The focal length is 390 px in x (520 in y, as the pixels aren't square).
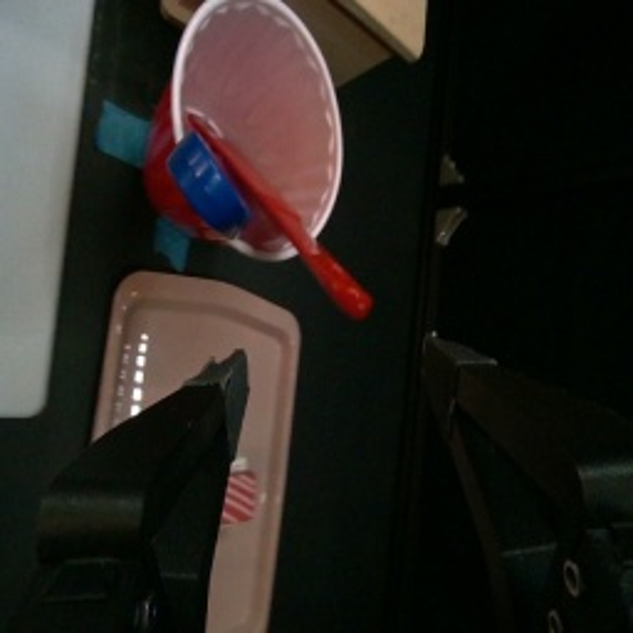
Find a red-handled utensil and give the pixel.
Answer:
(317, 260)

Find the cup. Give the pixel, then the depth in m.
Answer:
(248, 137), 0.262 m

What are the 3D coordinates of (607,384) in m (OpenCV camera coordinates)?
(0.237, 0.043, 0.315)

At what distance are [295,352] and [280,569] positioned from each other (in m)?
0.134

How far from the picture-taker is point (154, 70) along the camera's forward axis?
0.250 metres

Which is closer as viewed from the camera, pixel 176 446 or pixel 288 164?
pixel 176 446

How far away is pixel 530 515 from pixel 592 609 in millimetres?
38

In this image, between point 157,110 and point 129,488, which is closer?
point 129,488

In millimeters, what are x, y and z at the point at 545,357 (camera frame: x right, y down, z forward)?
(207, 29, 353)

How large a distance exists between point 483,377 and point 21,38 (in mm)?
255

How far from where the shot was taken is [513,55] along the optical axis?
1.305ft

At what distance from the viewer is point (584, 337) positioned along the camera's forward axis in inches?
13.00

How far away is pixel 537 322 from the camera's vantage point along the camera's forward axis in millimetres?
360

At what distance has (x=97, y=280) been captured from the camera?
22.9 cm

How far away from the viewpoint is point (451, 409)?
125 millimetres

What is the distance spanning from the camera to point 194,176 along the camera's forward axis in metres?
0.118

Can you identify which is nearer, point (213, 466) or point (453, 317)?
point (213, 466)

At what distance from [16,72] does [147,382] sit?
5.68 inches

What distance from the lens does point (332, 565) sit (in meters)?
0.356
